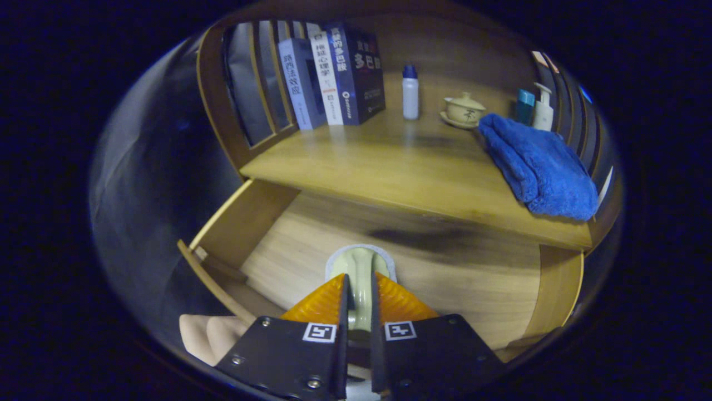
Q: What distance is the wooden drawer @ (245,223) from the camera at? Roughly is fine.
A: 0.25 metres
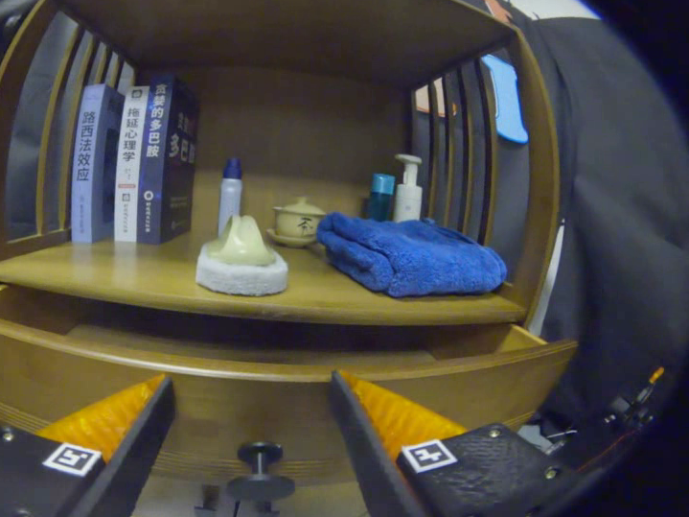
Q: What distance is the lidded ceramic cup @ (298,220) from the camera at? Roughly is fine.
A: 0.45 metres
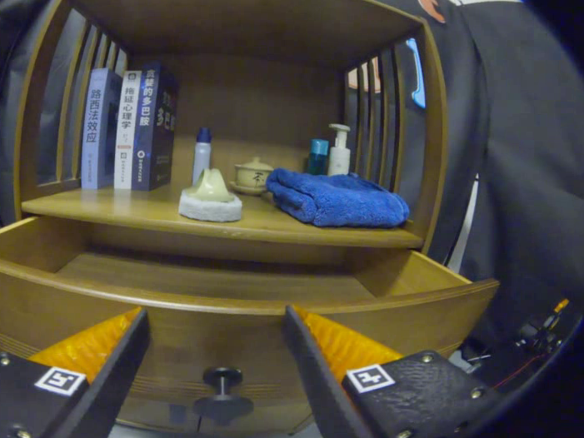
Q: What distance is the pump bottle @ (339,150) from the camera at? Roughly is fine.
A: 0.58 metres
